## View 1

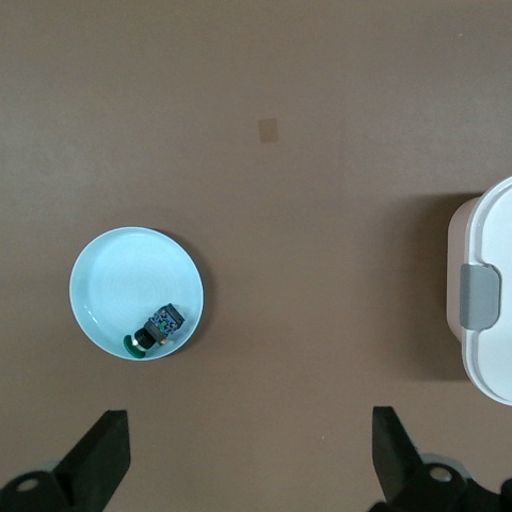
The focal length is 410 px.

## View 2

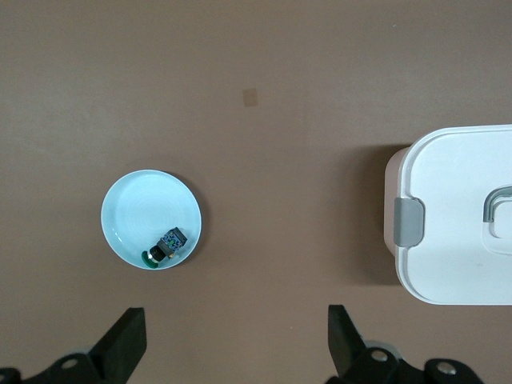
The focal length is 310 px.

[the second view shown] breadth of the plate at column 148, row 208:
18.2 cm.
